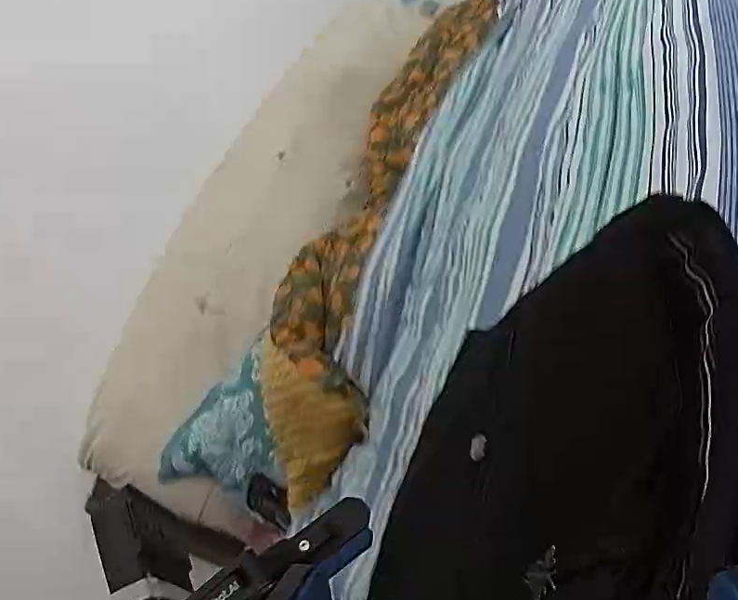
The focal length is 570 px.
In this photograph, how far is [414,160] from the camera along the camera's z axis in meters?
1.114

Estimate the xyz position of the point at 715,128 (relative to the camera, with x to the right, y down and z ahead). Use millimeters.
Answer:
(202, -117, 295)

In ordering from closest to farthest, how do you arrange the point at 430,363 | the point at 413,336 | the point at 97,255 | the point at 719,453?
the point at 719,453
the point at 430,363
the point at 413,336
the point at 97,255

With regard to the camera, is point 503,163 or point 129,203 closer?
point 503,163

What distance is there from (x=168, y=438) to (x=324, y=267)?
1.591 ft

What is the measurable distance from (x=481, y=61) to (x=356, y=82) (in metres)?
0.496

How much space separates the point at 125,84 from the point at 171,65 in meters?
0.161

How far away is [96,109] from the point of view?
5.088 feet

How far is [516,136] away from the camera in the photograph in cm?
72.2

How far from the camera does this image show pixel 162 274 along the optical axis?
4.336 feet

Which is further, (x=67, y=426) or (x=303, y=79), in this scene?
(x=303, y=79)

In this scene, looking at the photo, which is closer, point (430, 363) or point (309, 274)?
point (430, 363)

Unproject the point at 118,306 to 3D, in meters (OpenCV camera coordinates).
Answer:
(-0.635, -0.010, 1.340)

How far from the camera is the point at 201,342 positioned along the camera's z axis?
48.58 inches

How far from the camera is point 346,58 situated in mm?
1626

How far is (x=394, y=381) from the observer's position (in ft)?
2.503

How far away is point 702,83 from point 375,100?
4.312ft

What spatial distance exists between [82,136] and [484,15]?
1.195 m

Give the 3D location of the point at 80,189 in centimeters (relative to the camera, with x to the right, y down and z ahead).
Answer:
(-82.2, -33.7, 144.0)

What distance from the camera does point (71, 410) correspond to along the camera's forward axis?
1.223m

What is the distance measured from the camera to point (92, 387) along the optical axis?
1251 millimetres

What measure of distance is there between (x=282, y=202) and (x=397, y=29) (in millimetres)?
776

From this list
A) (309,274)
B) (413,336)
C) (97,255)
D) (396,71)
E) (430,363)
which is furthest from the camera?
(396,71)
